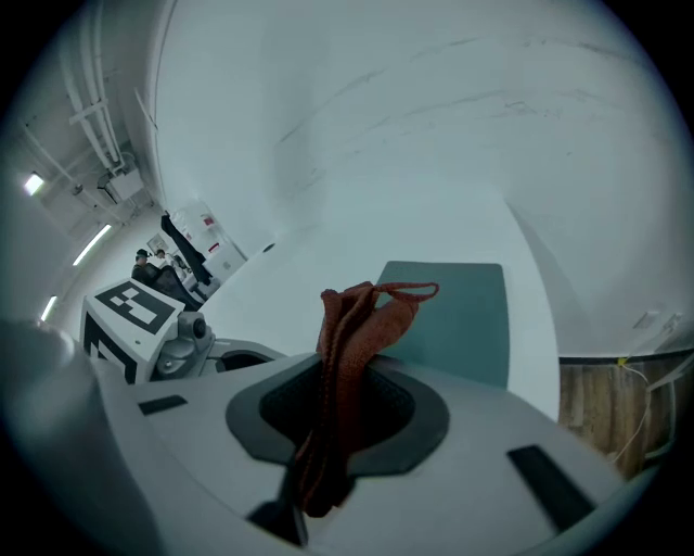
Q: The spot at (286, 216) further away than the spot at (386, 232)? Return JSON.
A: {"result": true}
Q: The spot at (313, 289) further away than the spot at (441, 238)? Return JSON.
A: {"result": true}
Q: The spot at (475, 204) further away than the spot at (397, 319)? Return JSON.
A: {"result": true}
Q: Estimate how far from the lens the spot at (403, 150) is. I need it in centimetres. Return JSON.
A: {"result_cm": 29.2}
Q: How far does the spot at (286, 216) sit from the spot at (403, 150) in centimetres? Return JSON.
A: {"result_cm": 51.1}
